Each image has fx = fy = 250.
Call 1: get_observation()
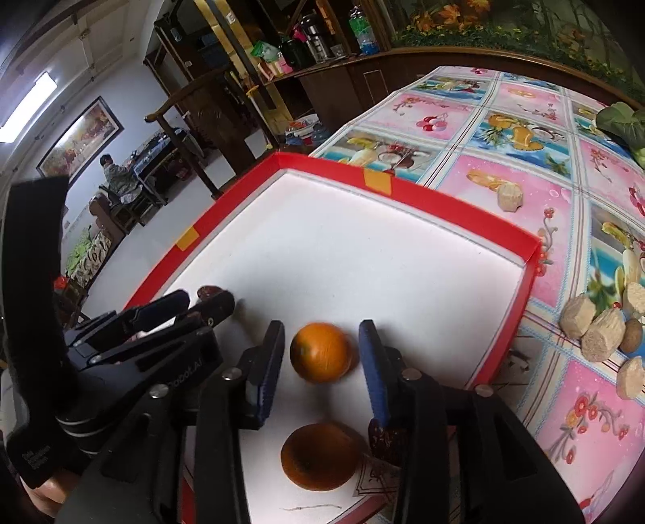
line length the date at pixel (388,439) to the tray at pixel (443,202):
0.139 m.
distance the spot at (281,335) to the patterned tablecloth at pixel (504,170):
0.232 m.
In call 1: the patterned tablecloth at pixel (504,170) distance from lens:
0.170 m.
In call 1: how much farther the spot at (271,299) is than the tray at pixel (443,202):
0.030 m.
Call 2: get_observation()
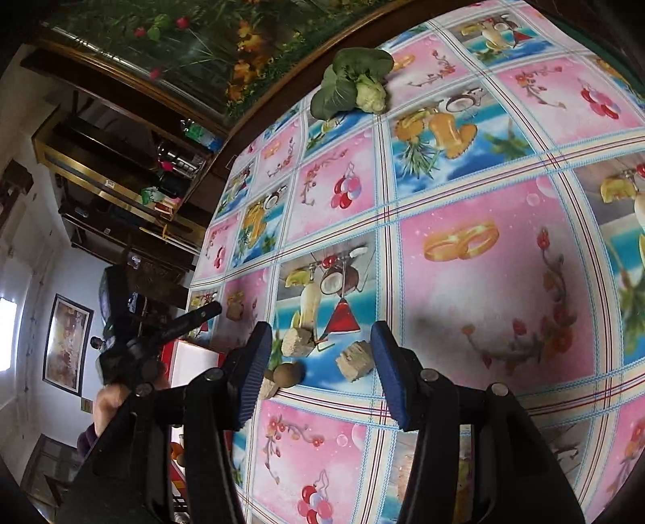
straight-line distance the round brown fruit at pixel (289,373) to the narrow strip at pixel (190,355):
0.276 m.
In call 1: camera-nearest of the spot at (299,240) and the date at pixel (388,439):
The date at pixel (388,439).
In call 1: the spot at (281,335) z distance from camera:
0.109 m.
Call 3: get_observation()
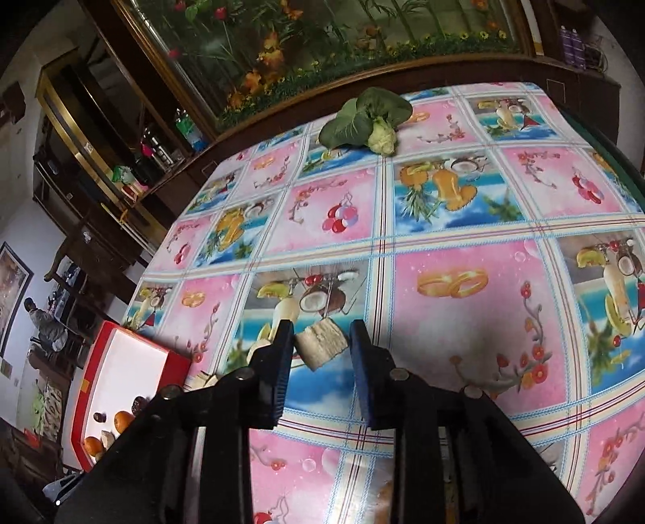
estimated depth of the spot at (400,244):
0.201 m.
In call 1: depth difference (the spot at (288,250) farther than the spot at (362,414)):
0.085 m.
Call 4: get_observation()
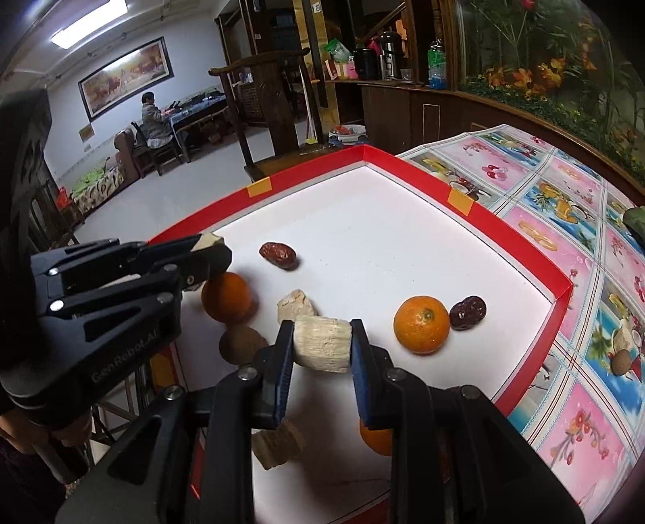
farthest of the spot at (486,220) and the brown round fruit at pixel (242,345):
The spot at (486,220).
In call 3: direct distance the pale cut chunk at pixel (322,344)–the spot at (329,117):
0.461 m.
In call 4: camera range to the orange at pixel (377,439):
0.084 m.
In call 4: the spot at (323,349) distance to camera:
0.108 m.
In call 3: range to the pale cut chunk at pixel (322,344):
0.106 m.
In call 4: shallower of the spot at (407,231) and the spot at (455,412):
The spot at (455,412).
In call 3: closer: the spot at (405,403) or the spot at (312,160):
The spot at (405,403).
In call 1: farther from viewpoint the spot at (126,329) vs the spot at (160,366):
The spot at (126,329).
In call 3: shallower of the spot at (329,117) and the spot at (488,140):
The spot at (488,140).
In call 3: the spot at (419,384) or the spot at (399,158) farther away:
The spot at (399,158).
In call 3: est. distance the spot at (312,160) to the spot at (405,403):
0.383 m.
